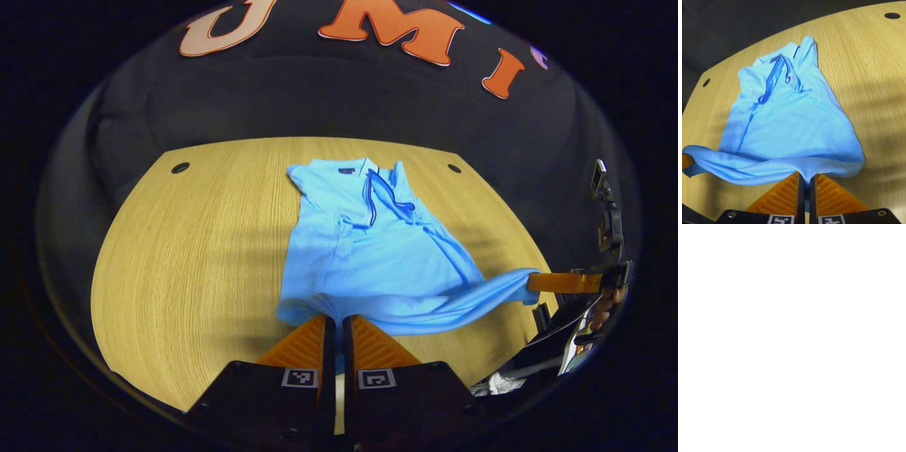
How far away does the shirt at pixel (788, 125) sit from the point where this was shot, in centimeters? 30.0 centimeters.
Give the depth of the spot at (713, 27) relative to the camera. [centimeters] 50.2 centimeters.
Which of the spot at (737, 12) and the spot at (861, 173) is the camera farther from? The spot at (737, 12).
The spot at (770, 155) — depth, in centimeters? 28.2 centimeters.
